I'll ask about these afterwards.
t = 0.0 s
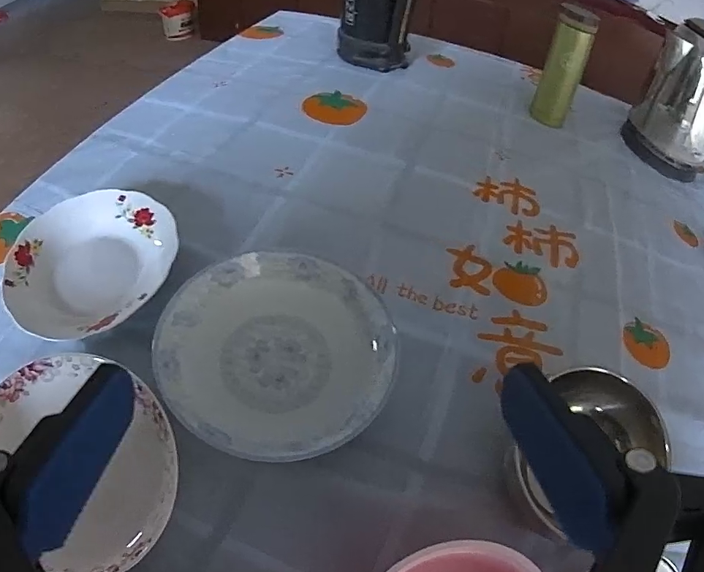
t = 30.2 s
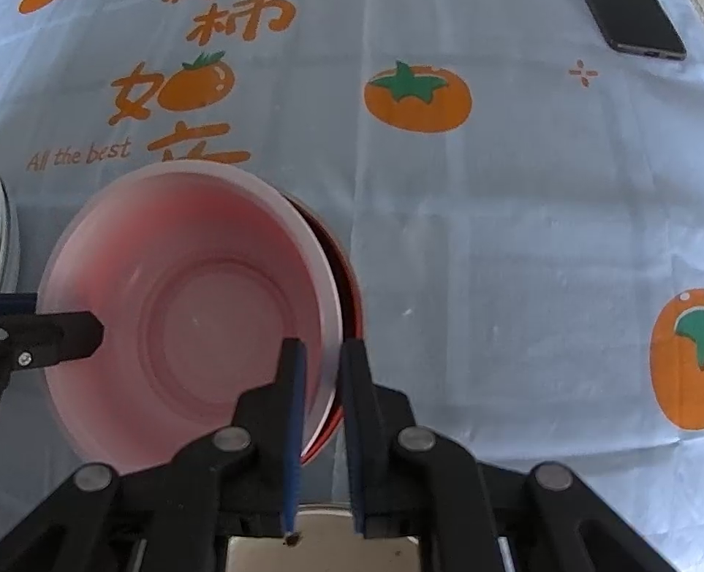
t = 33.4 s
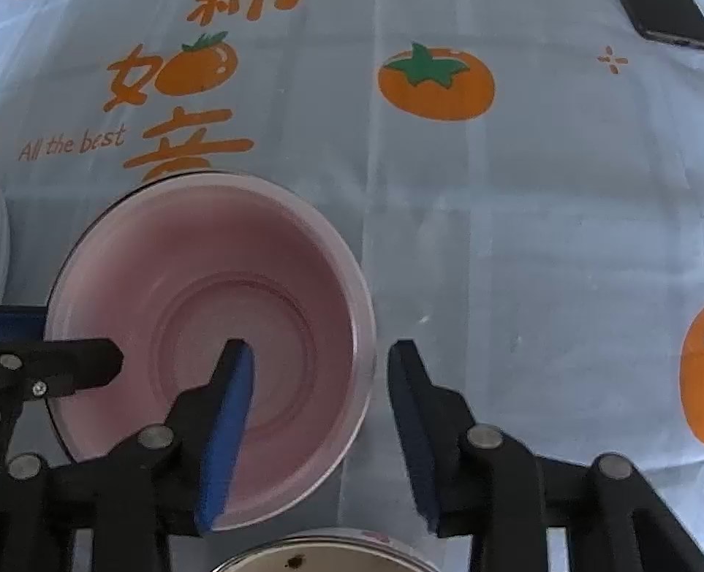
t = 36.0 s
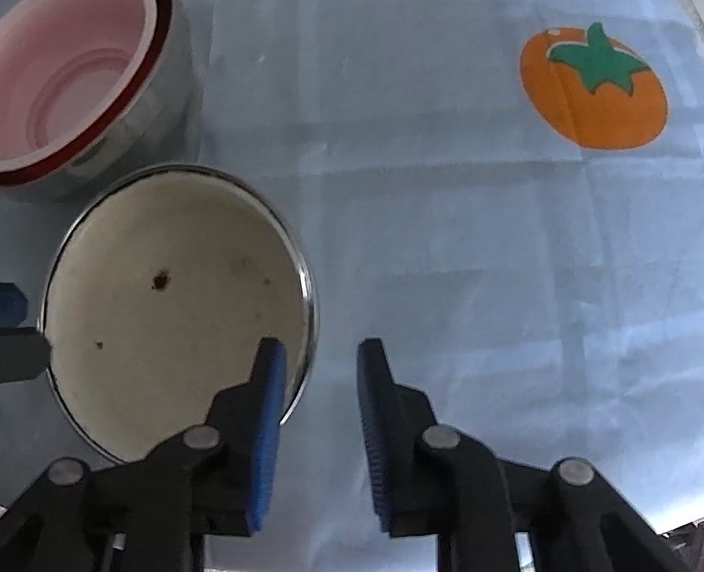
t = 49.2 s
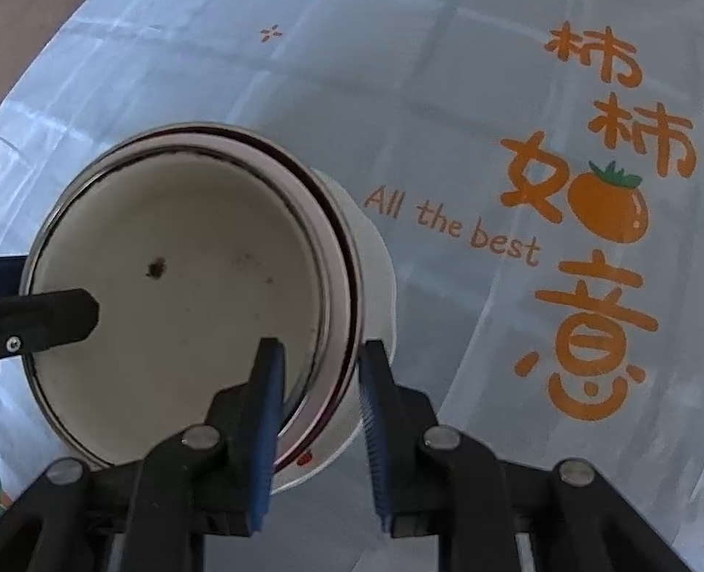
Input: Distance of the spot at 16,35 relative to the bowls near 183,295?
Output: 284.7 centimetres
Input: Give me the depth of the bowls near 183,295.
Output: 16.7 centimetres
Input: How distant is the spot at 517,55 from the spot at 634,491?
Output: 29.3 centimetres
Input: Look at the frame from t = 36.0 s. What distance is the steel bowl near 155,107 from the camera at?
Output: 15.0 centimetres
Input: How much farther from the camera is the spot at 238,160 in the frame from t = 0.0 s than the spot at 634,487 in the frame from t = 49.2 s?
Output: 29.9 centimetres
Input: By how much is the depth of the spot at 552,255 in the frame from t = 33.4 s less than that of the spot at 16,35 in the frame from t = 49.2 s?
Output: 155.9 centimetres
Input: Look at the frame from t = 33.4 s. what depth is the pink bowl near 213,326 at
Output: 17.7 centimetres
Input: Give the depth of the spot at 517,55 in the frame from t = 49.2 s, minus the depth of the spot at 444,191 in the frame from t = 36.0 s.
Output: 9.0 centimetres
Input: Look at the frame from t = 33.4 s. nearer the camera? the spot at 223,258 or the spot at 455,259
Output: the spot at 223,258
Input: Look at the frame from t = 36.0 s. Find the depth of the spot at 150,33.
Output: 14.5 centimetres
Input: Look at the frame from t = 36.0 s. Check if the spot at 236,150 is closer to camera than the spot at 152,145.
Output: nope
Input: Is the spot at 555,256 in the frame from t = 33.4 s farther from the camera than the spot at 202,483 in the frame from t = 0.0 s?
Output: nope
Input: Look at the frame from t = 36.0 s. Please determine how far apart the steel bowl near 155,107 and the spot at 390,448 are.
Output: 14.6 centimetres
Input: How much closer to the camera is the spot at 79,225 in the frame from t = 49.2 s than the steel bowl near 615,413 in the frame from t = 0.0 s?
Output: 13.9 centimetres
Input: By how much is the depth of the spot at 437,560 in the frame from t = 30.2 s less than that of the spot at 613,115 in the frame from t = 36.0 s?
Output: 13.0 centimetres
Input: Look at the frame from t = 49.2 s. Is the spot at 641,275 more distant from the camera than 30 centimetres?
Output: nope
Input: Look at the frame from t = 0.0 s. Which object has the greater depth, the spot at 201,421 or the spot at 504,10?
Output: the spot at 504,10
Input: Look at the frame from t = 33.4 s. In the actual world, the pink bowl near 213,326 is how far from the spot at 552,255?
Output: 15.3 centimetres
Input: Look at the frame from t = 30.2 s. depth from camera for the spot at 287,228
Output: 13.9 centimetres
